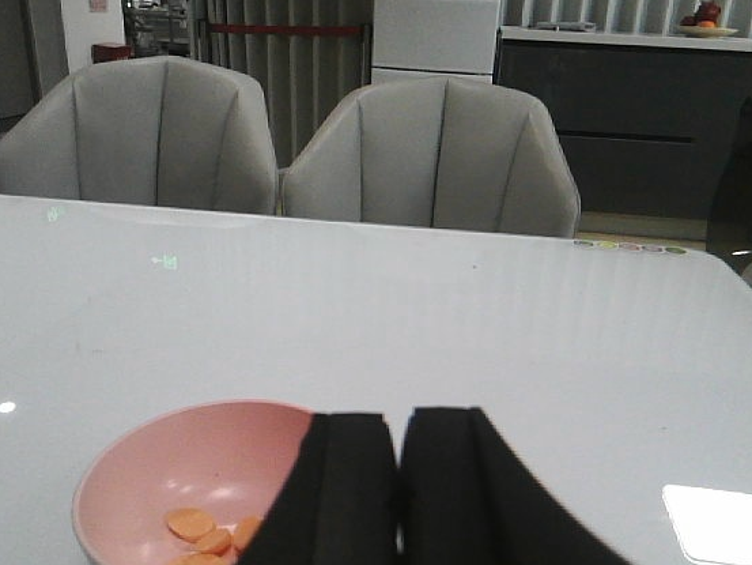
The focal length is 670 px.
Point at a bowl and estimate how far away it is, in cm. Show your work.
Location: (220, 458)
Opposite edges: (115, 441), (234, 522)
Apparent span = √((234 − 115)² + (522 − 441)²) = 144 px
Real span ≈ 7.7 cm
Depth = focal length × real span / apparent span = 670 × 7.7 / 144 = 35.8 cm
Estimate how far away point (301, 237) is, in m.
0.830
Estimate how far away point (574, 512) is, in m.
0.395
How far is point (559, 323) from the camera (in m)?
0.634
